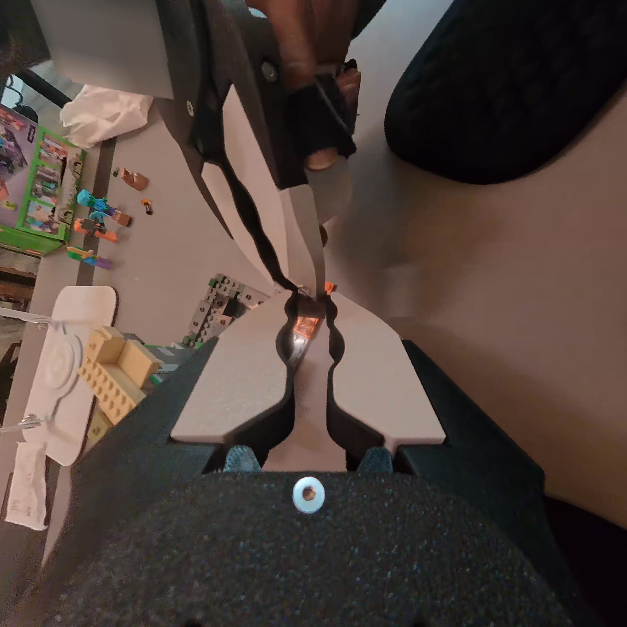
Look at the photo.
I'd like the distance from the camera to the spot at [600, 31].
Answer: 14.7 centimeters
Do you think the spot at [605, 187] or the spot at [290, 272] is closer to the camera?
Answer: The spot at [290, 272]
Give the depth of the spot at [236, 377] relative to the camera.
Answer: 7.8 centimeters
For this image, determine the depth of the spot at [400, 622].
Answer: 3.6 centimeters
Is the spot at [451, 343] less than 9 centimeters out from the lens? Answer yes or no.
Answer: No
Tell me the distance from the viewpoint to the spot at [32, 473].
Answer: 33.7 centimeters
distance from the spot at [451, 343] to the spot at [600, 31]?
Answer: 19.2 centimeters
